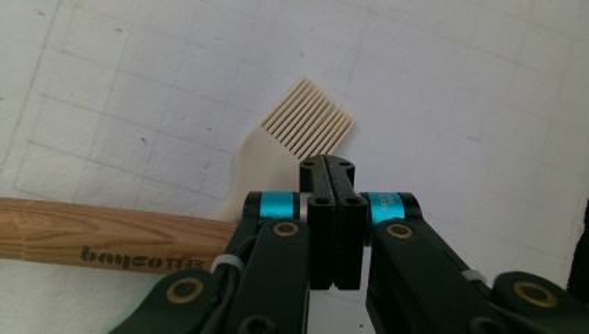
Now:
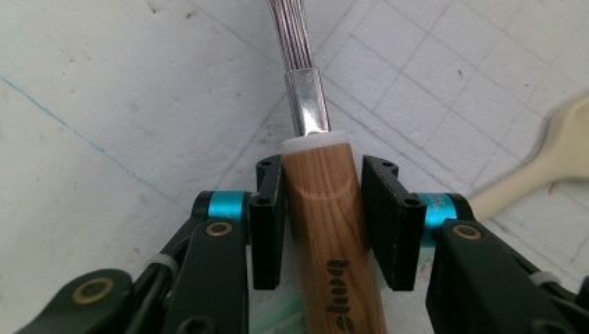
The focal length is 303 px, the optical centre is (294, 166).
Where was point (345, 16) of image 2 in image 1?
[19, 125]
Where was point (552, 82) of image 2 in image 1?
[232, 118]
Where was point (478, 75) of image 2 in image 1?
[162, 136]
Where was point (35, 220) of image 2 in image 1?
out of view
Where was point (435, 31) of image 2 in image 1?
[109, 109]
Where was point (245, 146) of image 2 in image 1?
out of view
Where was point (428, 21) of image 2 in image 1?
[100, 102]
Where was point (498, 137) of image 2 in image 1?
[196, 186]
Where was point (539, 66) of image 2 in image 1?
[216, 107]
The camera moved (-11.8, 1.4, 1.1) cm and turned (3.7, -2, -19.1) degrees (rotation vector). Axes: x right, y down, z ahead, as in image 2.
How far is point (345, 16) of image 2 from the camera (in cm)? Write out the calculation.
Same point in image 1: (19, 125)
Lens distortion: small
Without the rotation = (19, 125) rotated by (-3.7, 2, 19.1) degrees = (65, 63)
Parallax in x = 65 − 345 = -280 px
Pixels from centre = 65 − 294 = -229 px
Depth = (focal length × move right − pixels from centre × move ahead) / parallax = (303 × (-11.8) − (-229) × 1.1) / (-280) = (-3575.4 − (-251.9)) / (-280) = -3323.5 / (-280) = 11.9 cm
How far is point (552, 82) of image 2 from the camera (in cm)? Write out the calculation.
Same point in image 1: (232, 118)
Lens distortion: small
Without the rotation = (232, 118) rotated by (-3.7, 2, 19.1) degrees = (259, 122)
Parallax in x = 259 − 552 = -293 px
Pixels from centre = 259 − 294 = -35 px
Depth = (focal length × move right − pixels from centre × move ahead) / parallax = (303 × (-11.8) − (-35) × 1.1) / (-293) = (-3575.4 − (-38.5)) / (-293) = -3536.9 / (-293) = 12.1 cm
